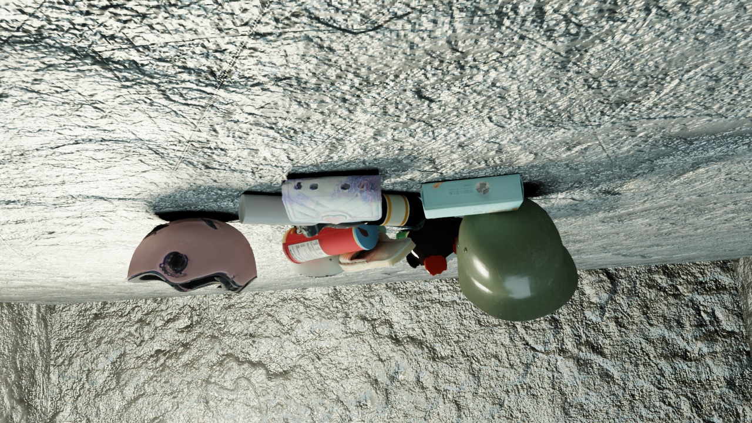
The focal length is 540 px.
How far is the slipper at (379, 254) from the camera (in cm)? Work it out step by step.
Edge pixels: (348, 272), (407, 237)
Real size across the line of sight ≈ 15.2 cm
Size in the image = √((407 − 348)² + (272 − 237)²) = 69 px
Depth = focal length × real size / size in the image = 540 × 15.2 / 69 = 119.0 cm
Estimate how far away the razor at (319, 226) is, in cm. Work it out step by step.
Edge pixels: (296, 231), (363, 223)
Real size across the line of sight ≈ 13.2 cm
Size in the image = √((363 − 296)² + (231 − 223)²) = 67 px
Depth = focal length × real size / size in the image = 540 × 13.2 / 67 = 106.4 cm
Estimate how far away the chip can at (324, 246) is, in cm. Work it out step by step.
Edge pixels: (282, 245), (377, 241)
Real size across the line of sight ≈ 21.1 cm
Size in the image = √((377 − 282)² + (245 − 241)²) = 95 px
Depth = focal length × real size / size in the image = 540 × 21.1 / 95 = 119.9 cm
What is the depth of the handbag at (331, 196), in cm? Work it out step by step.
Edge pixels: (282, 201), (381, 197)
Real size across the line of sight ≈ 16.3 cm
Size in the image = √((381 − 282)² + (201 − 197)²) = 99 px
Depth = focal length × real size / size in the image = 540 × 16.3 / 99 = 88.9 cm
